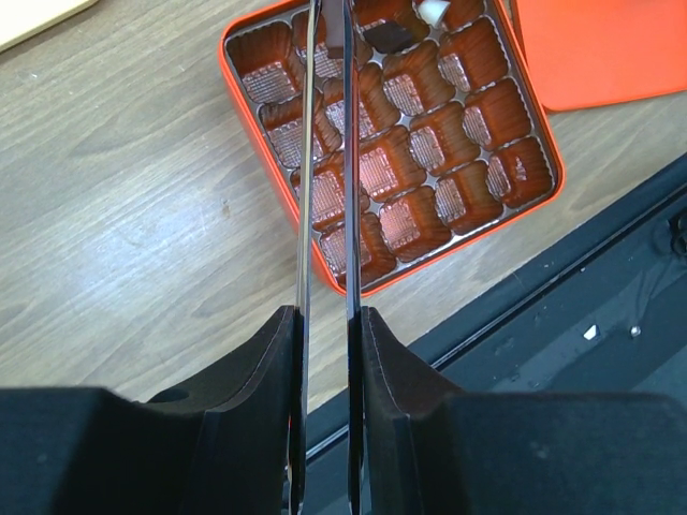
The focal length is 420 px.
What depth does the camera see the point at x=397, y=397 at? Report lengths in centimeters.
Roughly 7.1 cm.

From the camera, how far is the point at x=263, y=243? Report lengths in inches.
That's 12.2 in.

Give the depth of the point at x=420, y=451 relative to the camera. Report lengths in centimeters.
It's roughly 4.7 cm from the lens.

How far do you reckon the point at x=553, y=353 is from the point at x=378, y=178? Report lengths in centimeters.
approx 21.7 cm

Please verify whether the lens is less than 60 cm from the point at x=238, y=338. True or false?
True.

